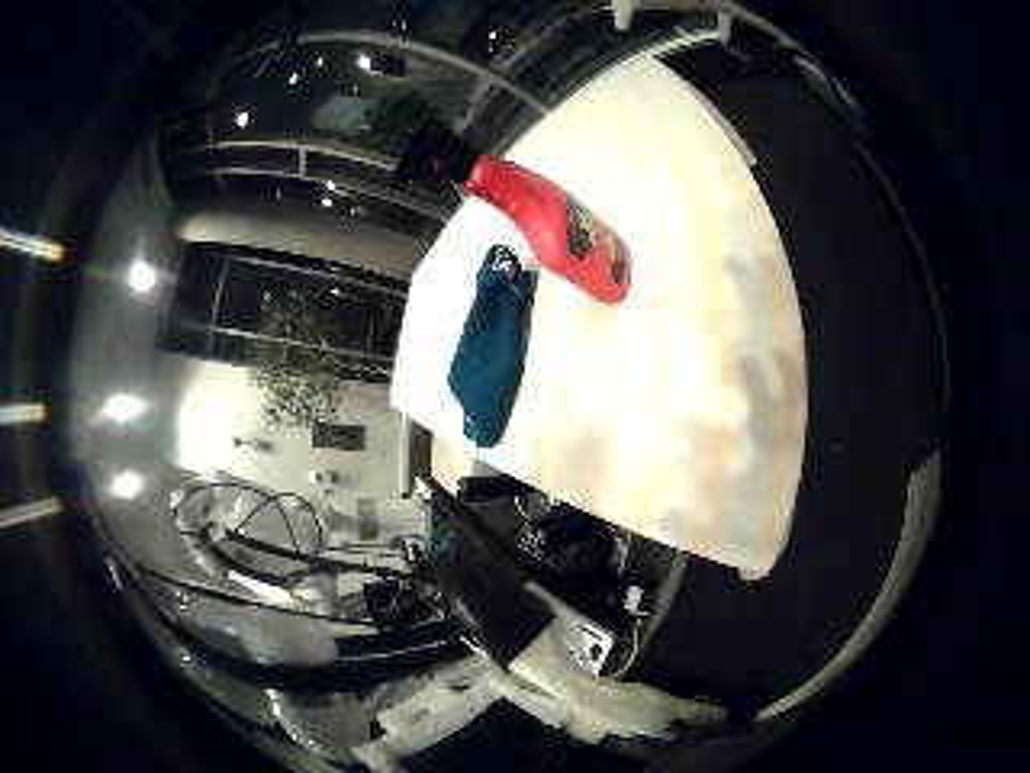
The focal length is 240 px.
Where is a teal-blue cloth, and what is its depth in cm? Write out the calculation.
Pixel: (484, 378)
Edges: (461, 339), (523, 354)
Apparent span = √((523 − 461)² + (354 − 339)²) = 64 px
Physical span ≈ 10.9 cm
Distance = focal length × physical span ÷ apparent span = 240 × 10.9 ÷ 64 = 40.9 cm
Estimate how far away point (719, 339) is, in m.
0.190
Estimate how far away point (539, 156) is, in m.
0.529
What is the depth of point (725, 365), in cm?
18.3
